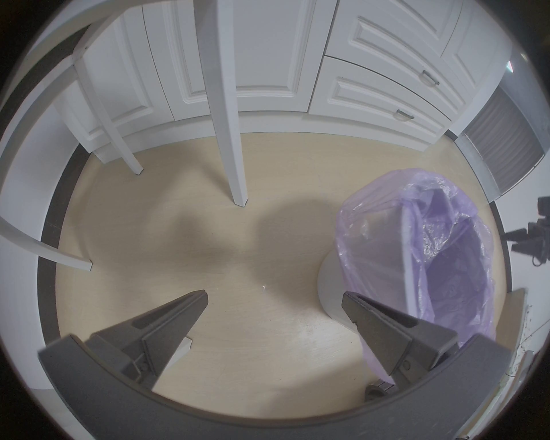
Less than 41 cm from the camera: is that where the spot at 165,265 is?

Yep

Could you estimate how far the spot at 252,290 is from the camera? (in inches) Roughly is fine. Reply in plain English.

The spot at 252,290 has a depth from the camera of 11 in.

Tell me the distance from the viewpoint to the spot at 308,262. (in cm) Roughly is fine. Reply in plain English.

Measured from the camera, the spot at 308,262 is 31 cm away.

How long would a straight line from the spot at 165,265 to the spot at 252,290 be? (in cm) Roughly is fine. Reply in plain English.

Straight-line distance, the spot at 165,265 to the spot at 252,290: 20 cm.

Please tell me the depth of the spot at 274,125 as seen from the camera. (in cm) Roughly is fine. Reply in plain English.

The depth of the spot at 274,125 is 44 cm.

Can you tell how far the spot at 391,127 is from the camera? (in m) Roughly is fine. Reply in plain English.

The depth of the spot at 391,127 is 0.44 m.

